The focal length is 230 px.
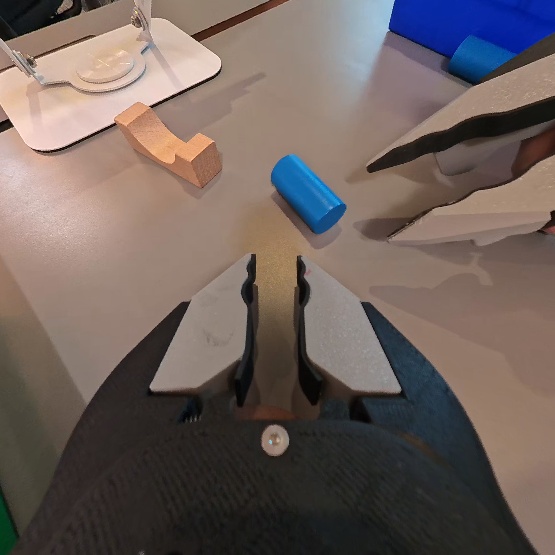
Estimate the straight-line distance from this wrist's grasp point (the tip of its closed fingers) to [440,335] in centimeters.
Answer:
12.2

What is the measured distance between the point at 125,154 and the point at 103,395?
0.245 m

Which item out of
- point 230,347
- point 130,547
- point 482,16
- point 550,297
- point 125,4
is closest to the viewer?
point 130,547

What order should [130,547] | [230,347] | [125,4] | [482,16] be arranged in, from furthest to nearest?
[125,4] > [482,16] > [230,347] > [130,547]

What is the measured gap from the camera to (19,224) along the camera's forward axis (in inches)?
7.65

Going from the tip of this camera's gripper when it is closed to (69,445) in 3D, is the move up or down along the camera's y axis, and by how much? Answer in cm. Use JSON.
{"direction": "down", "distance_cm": 5.2}

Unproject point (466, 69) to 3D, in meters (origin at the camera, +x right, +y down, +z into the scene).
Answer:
(0.207, -0.228, 0.255)

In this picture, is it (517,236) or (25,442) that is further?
(517,236)

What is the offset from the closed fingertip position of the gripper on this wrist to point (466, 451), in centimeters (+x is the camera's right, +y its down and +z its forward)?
(4.2, 5.3, -10.1)

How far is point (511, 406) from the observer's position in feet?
0.460

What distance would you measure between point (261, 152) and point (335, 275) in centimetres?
14.2

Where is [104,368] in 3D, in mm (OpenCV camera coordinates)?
(-112, 59, 151)

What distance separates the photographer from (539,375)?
0.482ft

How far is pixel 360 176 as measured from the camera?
0.697ft

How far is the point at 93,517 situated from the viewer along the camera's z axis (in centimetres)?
4.0

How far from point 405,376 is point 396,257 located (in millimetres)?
134

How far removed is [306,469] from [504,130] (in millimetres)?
186

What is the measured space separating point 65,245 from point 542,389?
349 millimetres

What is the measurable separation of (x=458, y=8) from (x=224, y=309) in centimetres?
40.0

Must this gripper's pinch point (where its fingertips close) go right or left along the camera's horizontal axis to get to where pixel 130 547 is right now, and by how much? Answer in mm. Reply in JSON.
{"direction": "left", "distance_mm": 23}

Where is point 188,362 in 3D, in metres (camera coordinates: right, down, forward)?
(-0.027, 0.026, 0.070)

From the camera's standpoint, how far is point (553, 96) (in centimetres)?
11.0

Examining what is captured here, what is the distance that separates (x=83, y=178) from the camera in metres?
0.214

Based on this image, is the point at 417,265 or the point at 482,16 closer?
the point at 417,265

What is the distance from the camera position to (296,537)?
0.125 feet

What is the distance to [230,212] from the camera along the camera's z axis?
198 mm

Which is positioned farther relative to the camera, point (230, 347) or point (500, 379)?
point (500, 379)
